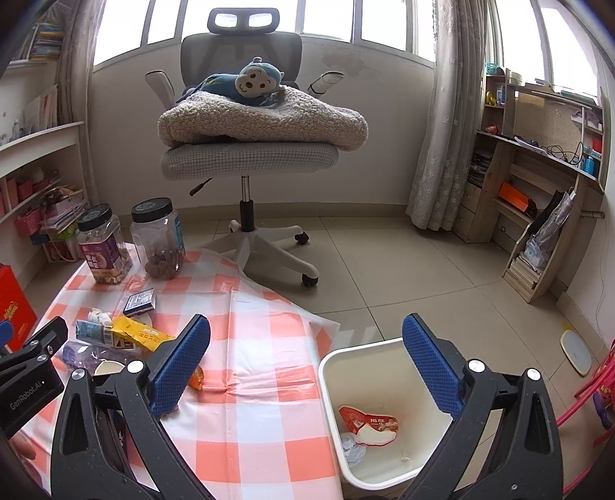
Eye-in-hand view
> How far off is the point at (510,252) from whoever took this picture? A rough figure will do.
47 in
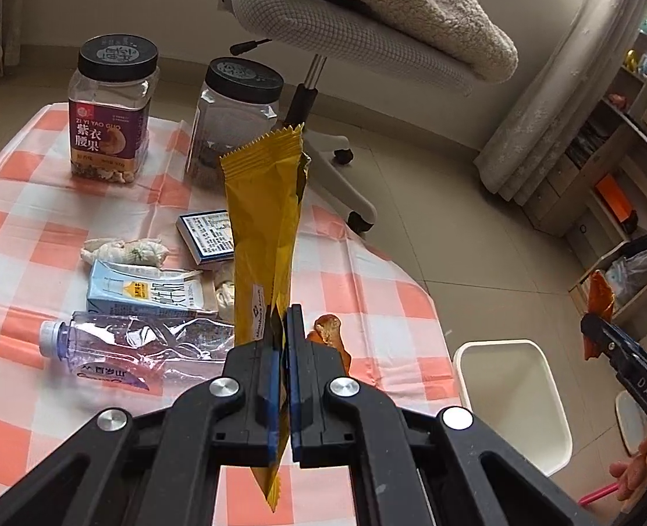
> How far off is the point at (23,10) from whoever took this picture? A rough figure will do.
26 in
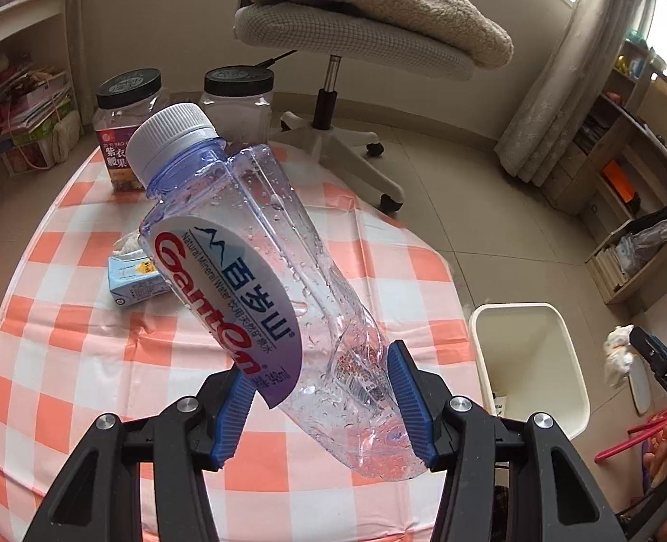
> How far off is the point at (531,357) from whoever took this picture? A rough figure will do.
17 in
